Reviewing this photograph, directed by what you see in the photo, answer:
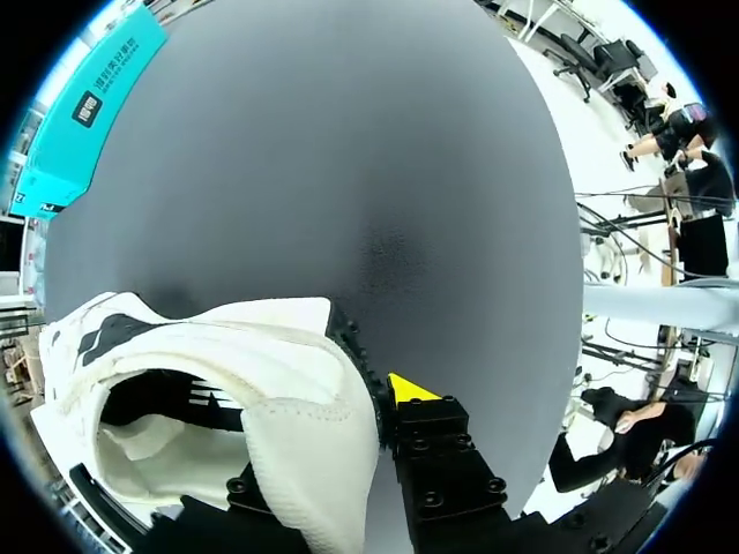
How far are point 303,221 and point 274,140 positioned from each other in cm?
8.7

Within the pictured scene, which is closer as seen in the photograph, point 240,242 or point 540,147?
point 240,242

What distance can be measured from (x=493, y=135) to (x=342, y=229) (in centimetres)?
19.0

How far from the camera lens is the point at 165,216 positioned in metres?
0.175

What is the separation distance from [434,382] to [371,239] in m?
0.133

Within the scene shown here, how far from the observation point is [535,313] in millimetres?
201

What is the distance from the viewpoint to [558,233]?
0.667ft

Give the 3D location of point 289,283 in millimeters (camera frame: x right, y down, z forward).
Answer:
(-61, 0, 185)

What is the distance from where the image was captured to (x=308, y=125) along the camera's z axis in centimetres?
18.5

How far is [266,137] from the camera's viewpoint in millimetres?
182

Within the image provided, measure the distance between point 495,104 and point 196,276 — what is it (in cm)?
36.4

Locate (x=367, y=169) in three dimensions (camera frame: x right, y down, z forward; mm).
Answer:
(0, -95, 189)

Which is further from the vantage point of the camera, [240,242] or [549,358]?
[549,358]

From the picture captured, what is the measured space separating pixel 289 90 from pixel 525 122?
27.3 cm

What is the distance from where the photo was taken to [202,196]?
0.178 metres

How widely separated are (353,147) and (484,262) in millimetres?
152

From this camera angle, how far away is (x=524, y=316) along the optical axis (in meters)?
0.200

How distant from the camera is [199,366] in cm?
6.5

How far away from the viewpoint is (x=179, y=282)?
17.7 cm

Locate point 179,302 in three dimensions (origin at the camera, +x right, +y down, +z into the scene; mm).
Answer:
(-174, 18, 177)
